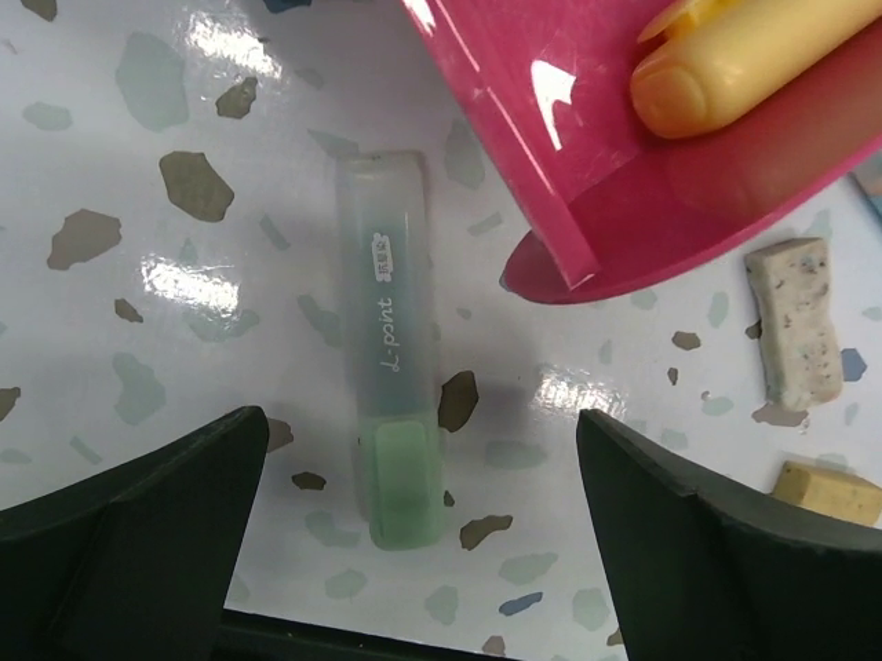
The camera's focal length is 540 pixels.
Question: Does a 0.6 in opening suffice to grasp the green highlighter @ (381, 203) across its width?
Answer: no

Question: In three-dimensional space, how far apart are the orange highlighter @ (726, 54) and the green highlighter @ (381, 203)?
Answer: roughly 4 in

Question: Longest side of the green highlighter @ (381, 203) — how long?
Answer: roughly 5 in

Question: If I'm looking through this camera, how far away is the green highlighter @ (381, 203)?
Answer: roughly 6 in

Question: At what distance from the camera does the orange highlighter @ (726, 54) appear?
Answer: roughly 3 in

